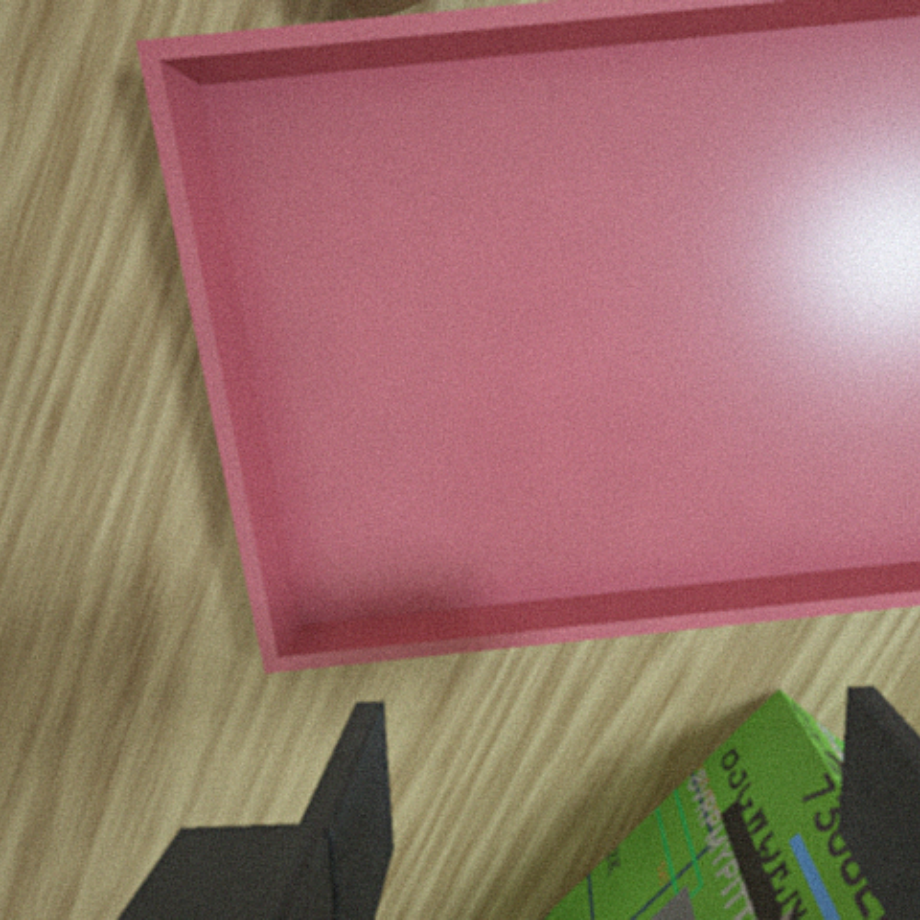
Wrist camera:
> State whether the surface at (503, 169) appears left or right of the gripper.
left
> Measure how far the tray @ (677, 311) is from the gripper's fingertips. In inches, please. Digits only.
5
> does the gripper need to shift left to line up with the surface at (658, 625)
True or false?
false
